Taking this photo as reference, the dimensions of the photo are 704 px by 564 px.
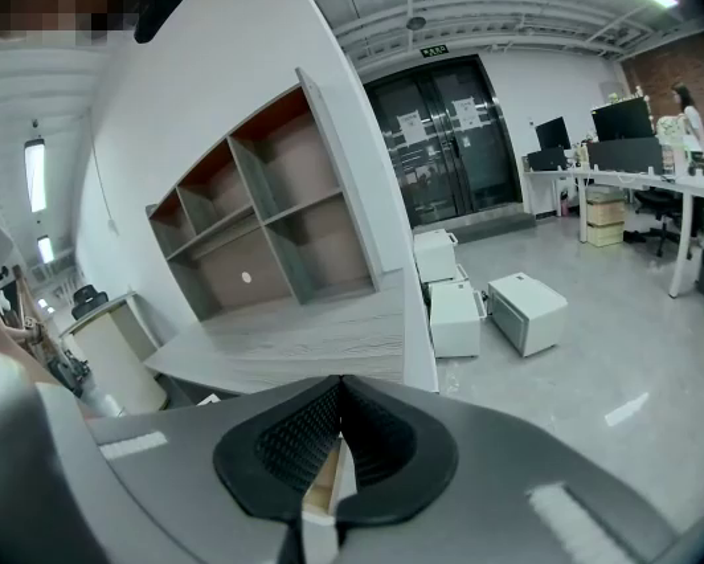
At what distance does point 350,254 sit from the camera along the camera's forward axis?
0.623 m

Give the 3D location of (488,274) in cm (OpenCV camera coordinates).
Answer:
(129.2, -6.5, 168.7)

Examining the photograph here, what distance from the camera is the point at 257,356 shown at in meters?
0.400

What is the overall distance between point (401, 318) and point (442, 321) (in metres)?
0.712

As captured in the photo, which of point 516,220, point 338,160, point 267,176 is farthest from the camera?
point 516,220

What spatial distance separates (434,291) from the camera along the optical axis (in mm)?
1232

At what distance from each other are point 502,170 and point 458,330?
2.957m

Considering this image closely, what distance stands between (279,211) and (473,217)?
3042mm

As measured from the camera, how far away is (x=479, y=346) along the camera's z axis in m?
1.010

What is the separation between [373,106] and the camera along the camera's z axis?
2.390m

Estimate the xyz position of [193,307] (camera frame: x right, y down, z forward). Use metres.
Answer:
(-0.737, 0.124, 0.775)

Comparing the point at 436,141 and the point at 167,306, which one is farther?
the point at 436,141

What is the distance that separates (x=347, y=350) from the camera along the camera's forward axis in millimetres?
338

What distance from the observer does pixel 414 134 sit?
8.097 ft

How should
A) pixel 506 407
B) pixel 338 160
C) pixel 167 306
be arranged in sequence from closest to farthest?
pixel 338 160
pixel 506 407
pixel 167 306

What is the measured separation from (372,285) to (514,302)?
2.748ft

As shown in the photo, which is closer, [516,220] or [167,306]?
[167,306]

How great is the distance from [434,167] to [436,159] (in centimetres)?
12.1

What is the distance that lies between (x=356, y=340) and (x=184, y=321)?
1.333 m

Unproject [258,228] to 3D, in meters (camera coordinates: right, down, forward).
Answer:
(-0.332, -0.192, 0.655)

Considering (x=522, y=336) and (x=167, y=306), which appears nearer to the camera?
(x=522, y=336)

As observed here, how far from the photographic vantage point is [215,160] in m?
0.505

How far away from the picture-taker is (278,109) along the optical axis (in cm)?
39.4
